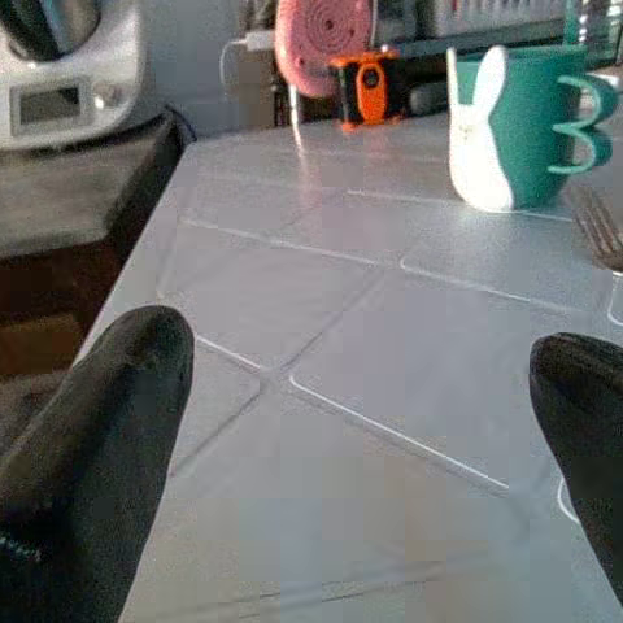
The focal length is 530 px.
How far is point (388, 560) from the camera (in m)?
0.137
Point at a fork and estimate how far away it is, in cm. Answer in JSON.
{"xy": [611, 245], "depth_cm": 27.4}
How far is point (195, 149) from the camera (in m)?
0.690
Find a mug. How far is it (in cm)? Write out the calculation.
Pixel: (517, 130)
Edge pixels: (451, 130), (592, 126)
Apparent span = sqrt((592 - 451)**2 + (130 - 126)**2) = 141 px
True span ~ 8.3 cm
Distance = focal length * true span / apparent span = 530 * 8.3 / 141 = 31.2 cm
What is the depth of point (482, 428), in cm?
17.5
